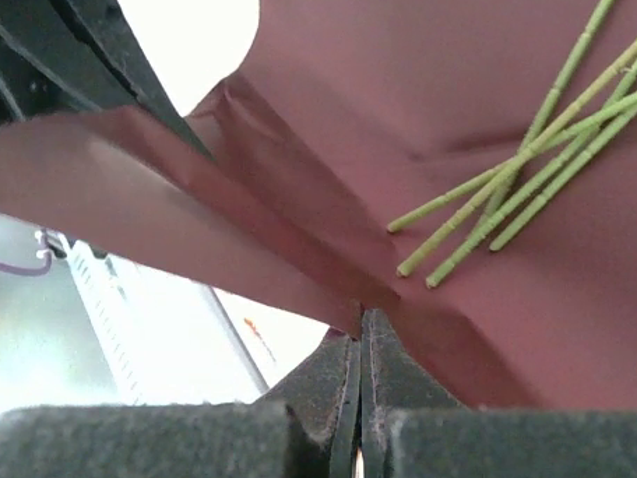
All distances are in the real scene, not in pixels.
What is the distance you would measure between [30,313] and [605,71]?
62.2 cm

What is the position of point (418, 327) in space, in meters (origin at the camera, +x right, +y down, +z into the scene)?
(0.054, 0.048, 0.293)

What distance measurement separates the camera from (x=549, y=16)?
0.931ft

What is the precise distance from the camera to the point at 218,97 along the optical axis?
447mm

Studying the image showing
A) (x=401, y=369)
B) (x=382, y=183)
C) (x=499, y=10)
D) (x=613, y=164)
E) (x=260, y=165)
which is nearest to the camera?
(x=401, y=369)

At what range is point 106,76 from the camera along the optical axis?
0.717 feet

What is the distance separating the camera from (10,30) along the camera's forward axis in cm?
18.9

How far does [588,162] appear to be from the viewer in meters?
0.262

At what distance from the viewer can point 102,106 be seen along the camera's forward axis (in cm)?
21.6

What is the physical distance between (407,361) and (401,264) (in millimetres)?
218

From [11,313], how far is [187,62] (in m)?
0.386

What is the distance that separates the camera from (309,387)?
0.292 ft

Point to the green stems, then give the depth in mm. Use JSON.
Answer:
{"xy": [577, 111], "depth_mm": 265}

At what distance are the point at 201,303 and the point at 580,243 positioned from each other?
29.3cm

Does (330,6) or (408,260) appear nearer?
(408,260)

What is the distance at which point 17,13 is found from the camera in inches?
7.52

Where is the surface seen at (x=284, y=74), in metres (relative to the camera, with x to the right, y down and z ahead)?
(-0.025, -0.122, 0.413)

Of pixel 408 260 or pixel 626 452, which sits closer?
pixel 626 452
